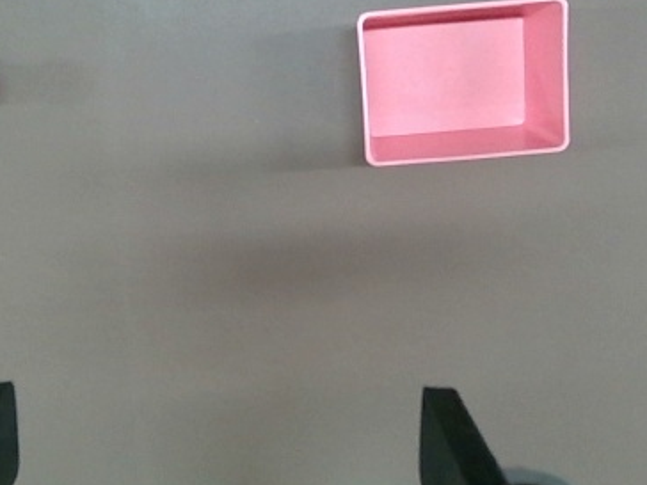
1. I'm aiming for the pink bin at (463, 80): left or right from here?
Right
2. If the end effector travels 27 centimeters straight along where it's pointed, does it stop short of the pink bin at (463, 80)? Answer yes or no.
Yes
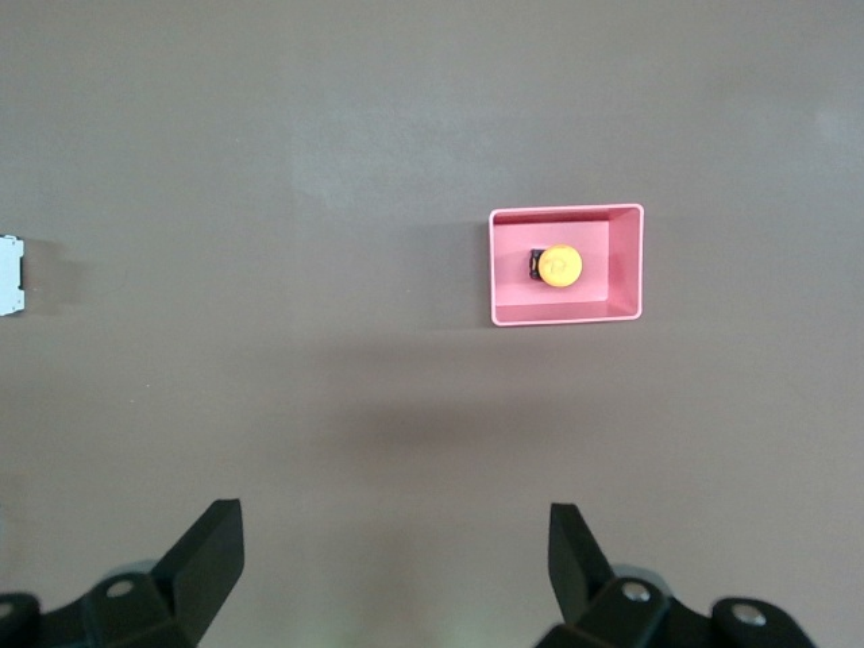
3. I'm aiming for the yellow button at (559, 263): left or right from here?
Right
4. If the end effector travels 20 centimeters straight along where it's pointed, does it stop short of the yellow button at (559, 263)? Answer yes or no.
Yes
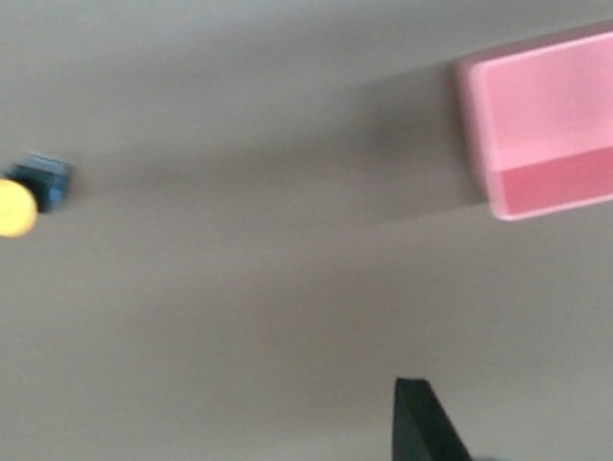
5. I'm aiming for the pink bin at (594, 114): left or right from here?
Right
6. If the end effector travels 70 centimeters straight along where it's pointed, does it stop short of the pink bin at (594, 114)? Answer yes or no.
No
